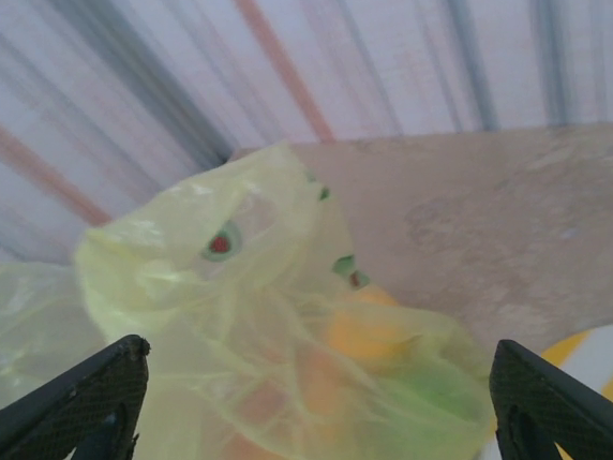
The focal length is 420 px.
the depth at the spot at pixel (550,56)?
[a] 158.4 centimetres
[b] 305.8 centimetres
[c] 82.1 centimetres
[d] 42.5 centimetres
d

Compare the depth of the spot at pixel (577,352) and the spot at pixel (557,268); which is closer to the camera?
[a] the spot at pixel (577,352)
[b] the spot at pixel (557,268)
a

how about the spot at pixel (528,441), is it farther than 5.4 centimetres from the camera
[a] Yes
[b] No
a

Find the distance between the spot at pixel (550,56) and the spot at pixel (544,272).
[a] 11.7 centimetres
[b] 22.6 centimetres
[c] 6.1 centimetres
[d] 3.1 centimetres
b

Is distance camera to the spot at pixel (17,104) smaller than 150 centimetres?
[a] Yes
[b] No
a

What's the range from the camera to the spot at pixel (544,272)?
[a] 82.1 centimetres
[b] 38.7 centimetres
b

